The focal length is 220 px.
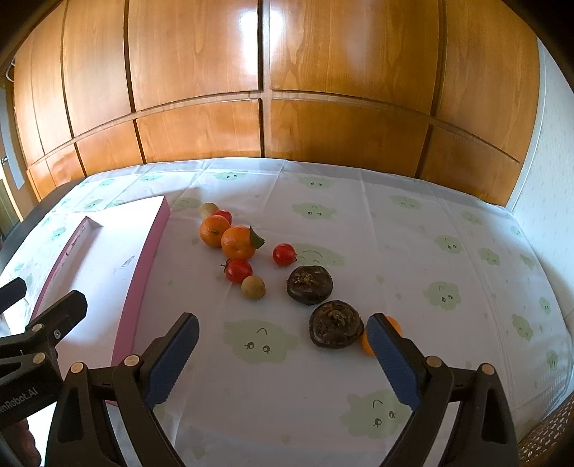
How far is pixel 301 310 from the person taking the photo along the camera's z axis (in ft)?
0.696

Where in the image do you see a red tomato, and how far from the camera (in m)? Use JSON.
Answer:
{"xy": [238, 269], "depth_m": 0.222}

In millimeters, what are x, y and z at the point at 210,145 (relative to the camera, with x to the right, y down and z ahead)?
(-180, -264, 487)

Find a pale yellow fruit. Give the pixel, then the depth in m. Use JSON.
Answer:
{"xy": [253, 286], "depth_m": 0.210}

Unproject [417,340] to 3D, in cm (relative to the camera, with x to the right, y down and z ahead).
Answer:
(13.9, 9.3, 18.3)

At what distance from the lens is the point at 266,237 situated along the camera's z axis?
0.287 metres

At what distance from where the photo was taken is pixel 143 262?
0.220 meters

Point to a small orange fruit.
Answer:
[394,324]

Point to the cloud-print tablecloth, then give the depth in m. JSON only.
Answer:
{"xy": [412, 251], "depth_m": 0.277}

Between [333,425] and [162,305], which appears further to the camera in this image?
[162,305]

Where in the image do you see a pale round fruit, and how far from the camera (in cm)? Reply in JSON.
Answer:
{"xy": [208, 208], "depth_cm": 29.9}

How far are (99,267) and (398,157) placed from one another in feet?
2.028

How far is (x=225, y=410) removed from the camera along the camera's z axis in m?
0.139

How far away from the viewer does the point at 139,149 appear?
1.660 feet

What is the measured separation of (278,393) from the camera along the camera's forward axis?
0.503 ft

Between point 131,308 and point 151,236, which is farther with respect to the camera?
point 151,236

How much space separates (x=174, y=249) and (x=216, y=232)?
0.223ft

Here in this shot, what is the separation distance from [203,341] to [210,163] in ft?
1.359

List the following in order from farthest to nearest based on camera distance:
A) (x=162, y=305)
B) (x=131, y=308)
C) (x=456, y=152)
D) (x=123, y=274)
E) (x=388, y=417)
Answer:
(x=456, y=152), (x=123, y=274), (x=162, y=305), (x=131, y=308), (x=388, y=417)

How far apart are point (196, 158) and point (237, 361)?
0.520 meters

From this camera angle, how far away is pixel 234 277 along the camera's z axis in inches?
8.76

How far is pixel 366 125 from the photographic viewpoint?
402 millimetres
